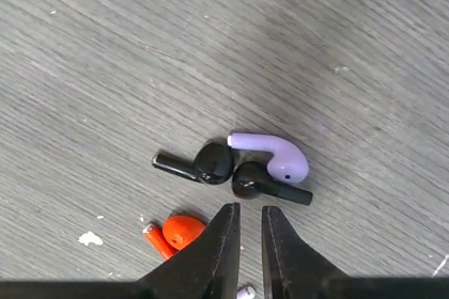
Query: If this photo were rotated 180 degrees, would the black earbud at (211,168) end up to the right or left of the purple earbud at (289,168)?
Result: right
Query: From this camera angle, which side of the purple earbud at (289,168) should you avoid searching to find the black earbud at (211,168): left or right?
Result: right
